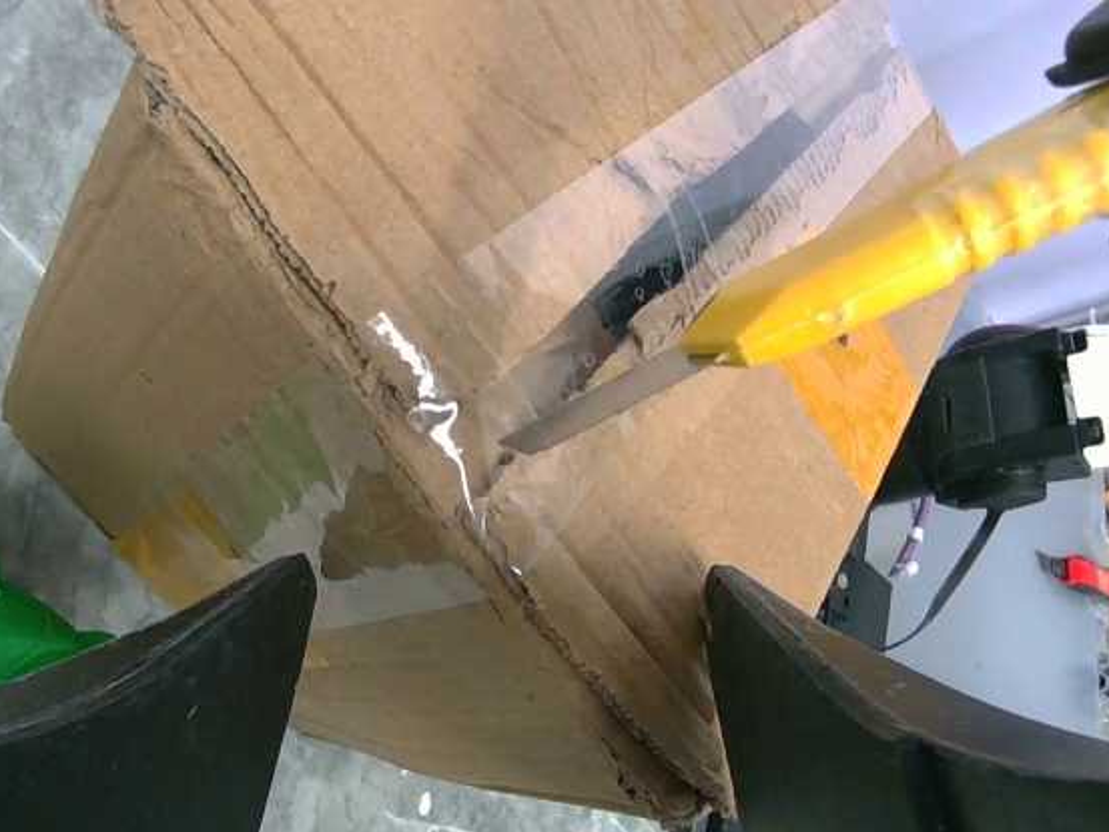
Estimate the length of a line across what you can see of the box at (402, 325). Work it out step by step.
Actual span ≈ 19.2 cm
Edges: (61, 241), (890, 447)
Apparent span = √((890 − 61)² + (447 − 241)²) = 854 px
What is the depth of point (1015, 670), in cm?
63.5
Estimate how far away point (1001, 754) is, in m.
0.065
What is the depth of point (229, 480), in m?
0.158
